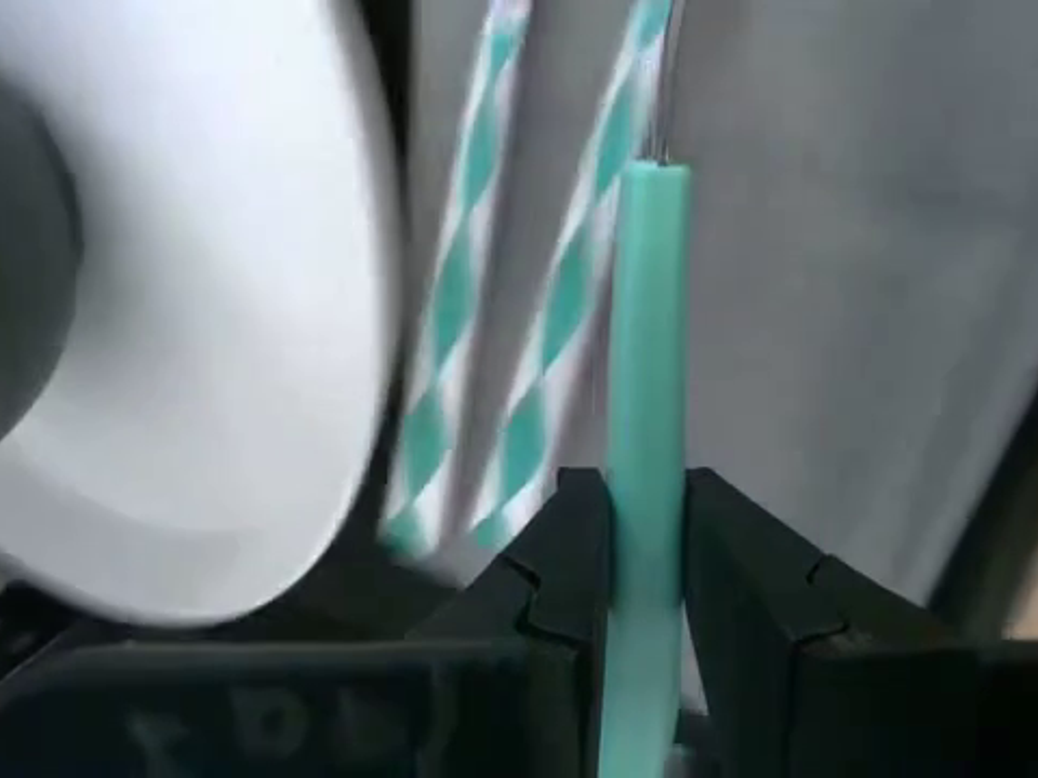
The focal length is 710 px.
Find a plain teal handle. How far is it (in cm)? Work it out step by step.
Position in the image: (649, 444)
Edges: (606, 468), (683, 470)
Size in pixels = √((683 - 606)² + (470 - 468)²) = 77 px
Physical size ≈ 1.1 cm
Distance = focal length · physical size / size in pixels = 710 · 1.1 / 77 = 10.1 cm
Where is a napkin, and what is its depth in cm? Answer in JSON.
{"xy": [920, 260], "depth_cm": 12.1}
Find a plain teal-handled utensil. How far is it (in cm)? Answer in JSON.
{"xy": [649, 325], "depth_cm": 9.3}
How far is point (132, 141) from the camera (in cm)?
17.6
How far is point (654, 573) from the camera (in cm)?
9.4
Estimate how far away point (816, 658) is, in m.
0.06
